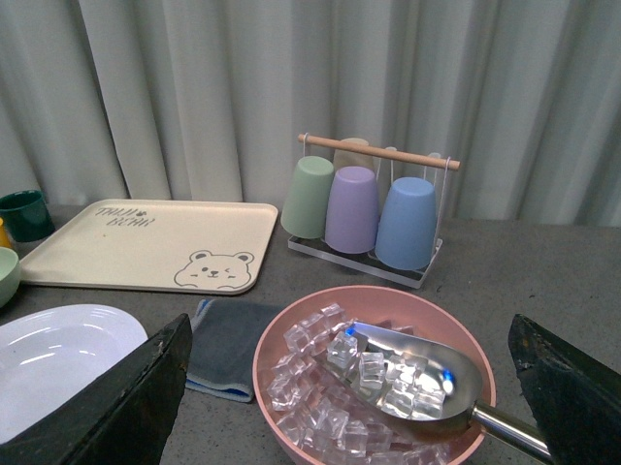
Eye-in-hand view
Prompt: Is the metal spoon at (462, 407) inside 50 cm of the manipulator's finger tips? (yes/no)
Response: yes

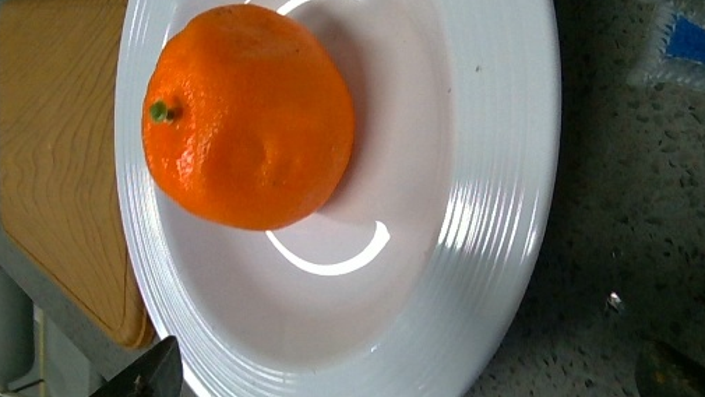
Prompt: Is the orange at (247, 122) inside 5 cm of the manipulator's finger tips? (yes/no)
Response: no

